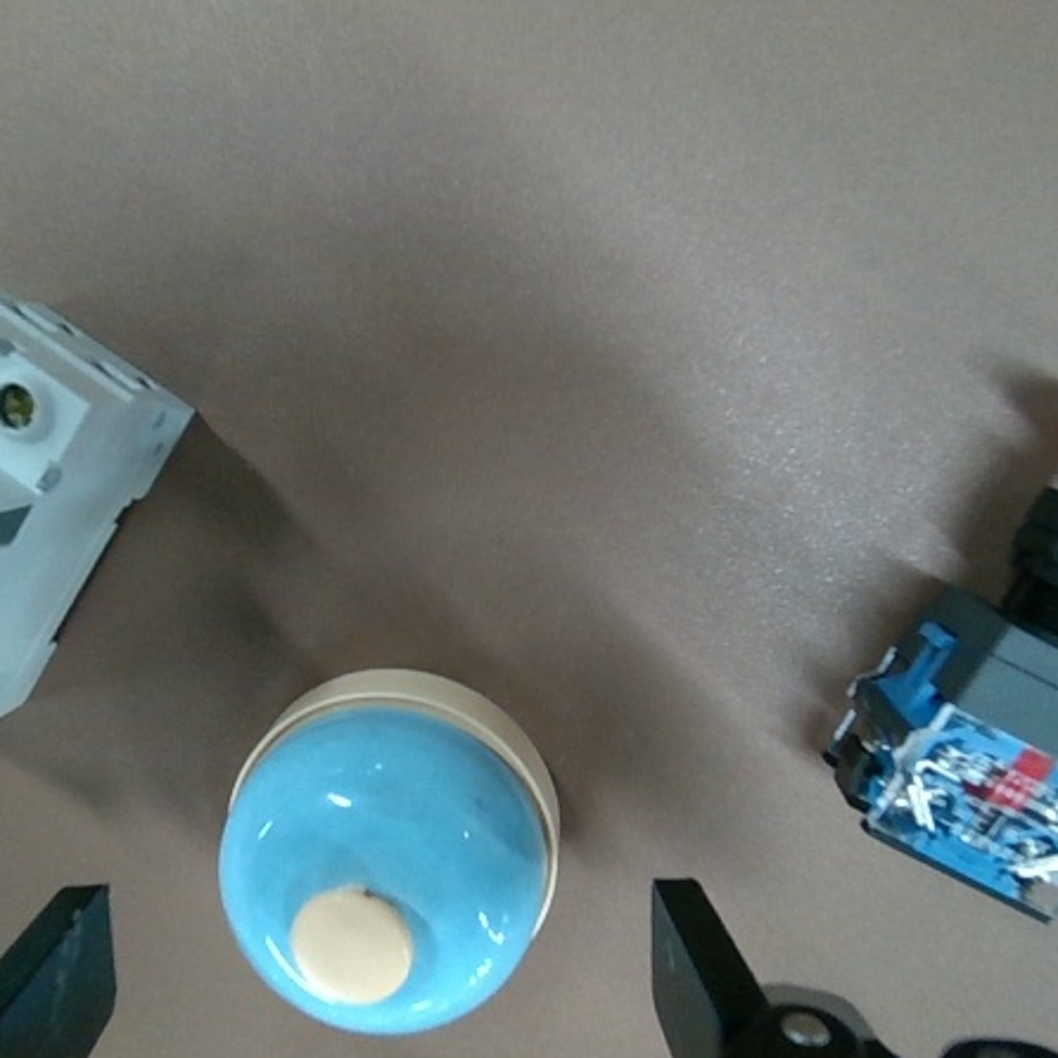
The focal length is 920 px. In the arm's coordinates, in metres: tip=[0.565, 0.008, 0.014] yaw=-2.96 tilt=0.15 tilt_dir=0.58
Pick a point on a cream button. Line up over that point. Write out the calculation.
Cream button: pixel (352, 945)
Where the gripper would land: (381, 897)
Gap right in the picture: about -0.001 m
Gap up in the picture: about 0.002 m
Picture right, in the arm's axes = (cos(yaw), sin(yaw)) = (cos(-2.96), sin(-2.96)) = (-0.984, -0.181)
Picture up, in the arm's axes = (-sin(yaw), cos(yaw)) = (0.181, -0.984)
Move = gap right * picture right + gap up * picture up = -0.001 * (-0.984, -0.181) + 0.002 * (0.181, -0.984) = (0.001, -0.002) m
Goal = tip + move = (0.565, 0.008) + (0.001, -0.002) = (0.566, 0.006) m
Distance to move = sqrt(0.001^2 + (-0.002)^2) = 0.002 m
Lined up before the move (within 0.02 m)? 0.002 < 0.02, so yes
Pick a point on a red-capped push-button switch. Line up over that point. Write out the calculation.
Red-capped push-button switch: pixel (1044, 700)
Where the gripper would land: (381, 897)
Gap right in the picture: about 0.102 m
Gap up in the picture: about 0.043 m
Picture right, in the arm's axes = (cos(yaw), sin(yaw)) = (cos(-2.96), sin(-2.96)) = (-0.984, -0.181)
Picture up, in the arm's axes = (-sin(yaw), cos(yaw)) = (0.181, -0.984)
Move = gap right * picture right + gap up * picture up = 0.102 * (-0.984, -0.181) + 0.043 * (0.181, -0.984) = (-0.093, -0.061) m
Goal = tip + move = (0.565, 0.008) + (-0.093, -0.061) = (0.472, -0.053) m
Distance to move = sqrt((-0.093)^2 + (-0.061)^2) = 0.111 m
Lined up before the move (within 0.02 m)? 0.111 >= 0.02, so no
